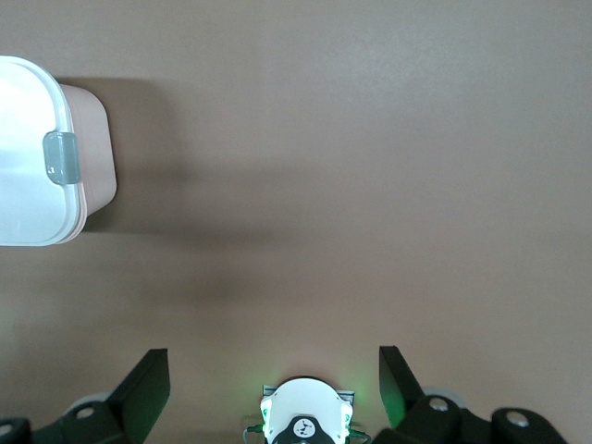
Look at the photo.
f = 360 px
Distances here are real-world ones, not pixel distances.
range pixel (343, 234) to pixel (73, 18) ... 54.6 centimeters
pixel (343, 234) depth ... 62.4 centimeters
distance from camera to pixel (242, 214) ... 62.4 centimeters
